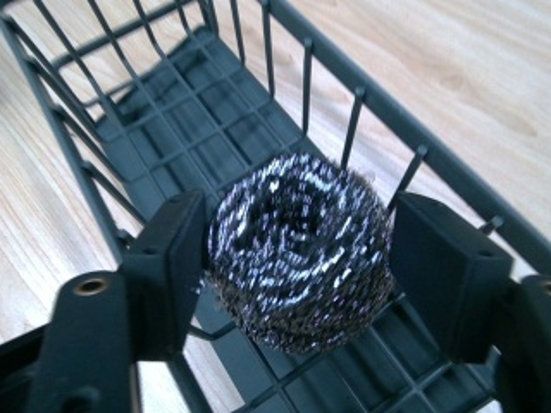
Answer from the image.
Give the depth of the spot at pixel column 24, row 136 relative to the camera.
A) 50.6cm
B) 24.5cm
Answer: B
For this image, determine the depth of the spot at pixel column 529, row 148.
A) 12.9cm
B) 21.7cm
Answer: B
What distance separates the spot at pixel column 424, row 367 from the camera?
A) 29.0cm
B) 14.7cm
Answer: B
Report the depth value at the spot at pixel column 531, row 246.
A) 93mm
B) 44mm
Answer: A
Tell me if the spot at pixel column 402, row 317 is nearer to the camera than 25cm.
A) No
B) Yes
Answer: B
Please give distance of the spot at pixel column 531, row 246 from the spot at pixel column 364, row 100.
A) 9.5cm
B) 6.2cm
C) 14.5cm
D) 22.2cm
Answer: B
